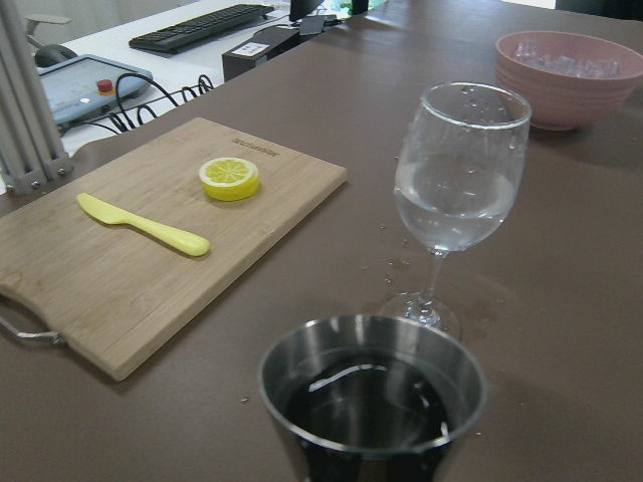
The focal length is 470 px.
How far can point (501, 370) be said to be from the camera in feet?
1.19

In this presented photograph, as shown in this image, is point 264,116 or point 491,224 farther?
point 264,116

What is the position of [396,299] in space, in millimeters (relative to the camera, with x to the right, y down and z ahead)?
(66, 50, 416)

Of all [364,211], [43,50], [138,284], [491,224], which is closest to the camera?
[491,224]

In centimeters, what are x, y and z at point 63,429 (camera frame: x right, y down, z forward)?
(-17.6, 12.7, 31.8)

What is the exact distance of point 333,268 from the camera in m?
0.45

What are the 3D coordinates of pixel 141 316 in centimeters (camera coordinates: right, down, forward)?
(-14.4, 5.8, 37.3)

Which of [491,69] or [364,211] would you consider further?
[491,69]

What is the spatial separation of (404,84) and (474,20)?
463 mm

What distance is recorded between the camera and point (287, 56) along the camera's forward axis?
88.0 centimetres

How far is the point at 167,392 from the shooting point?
0.34 m

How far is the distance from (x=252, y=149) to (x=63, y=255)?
25.1cm

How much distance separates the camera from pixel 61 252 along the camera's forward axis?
42.7cm

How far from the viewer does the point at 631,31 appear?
1.07 meters

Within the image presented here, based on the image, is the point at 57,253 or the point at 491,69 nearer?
the point at 57,253

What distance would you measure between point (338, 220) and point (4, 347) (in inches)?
12.52

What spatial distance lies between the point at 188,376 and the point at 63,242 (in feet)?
0.64

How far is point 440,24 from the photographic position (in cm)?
106.5

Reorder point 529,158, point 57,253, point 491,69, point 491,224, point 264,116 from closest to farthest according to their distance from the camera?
1. point 491,224
2. point 57,253
3. point 529,158
4. point 264,116
5. point 491,69

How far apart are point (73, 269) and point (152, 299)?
0.277ft

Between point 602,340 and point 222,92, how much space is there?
619mm

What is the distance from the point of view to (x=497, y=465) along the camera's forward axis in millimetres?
306

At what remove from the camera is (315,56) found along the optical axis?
884 millimetres
